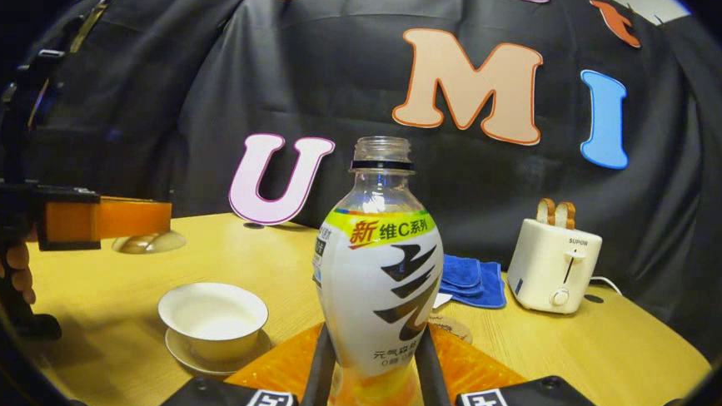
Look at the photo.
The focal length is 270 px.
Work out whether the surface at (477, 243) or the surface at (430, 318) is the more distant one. Seen from the camera, of the surface at (477, 243) and the surface at (430, 318) the further one is the surface at (477, 243).
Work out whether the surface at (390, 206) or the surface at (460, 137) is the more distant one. Seen from the camera, of the surface at (390, 206) and the surface at (460, 137) the further one is the surface at (460, 137).
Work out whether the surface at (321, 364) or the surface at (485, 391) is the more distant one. Seen from the camera, of the surface at (321, 364) and the surface at (485, 391) the further one is the surface at (321, 364).
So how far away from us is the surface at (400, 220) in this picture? The camera sees the surface at (400, 220) at a depth of 104 mm.
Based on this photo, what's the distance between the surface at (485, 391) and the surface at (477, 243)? The surface at (477, 243) lies at a distance from the surface at (485, 391) of about 579 mm.
